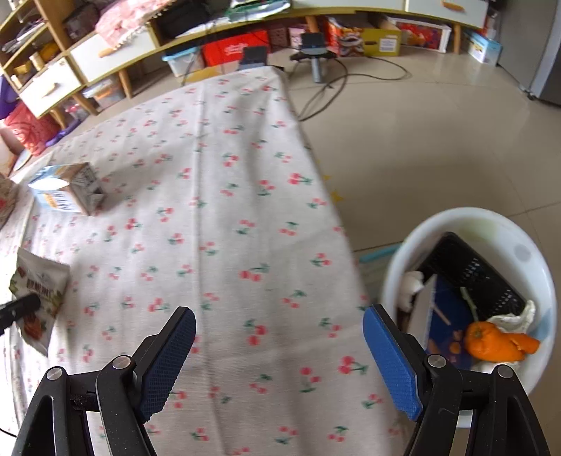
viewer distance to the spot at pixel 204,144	23.0 cm
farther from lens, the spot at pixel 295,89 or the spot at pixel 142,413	the spot at pixel 295,89
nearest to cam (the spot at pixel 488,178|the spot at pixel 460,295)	the spot at pixel 460,295
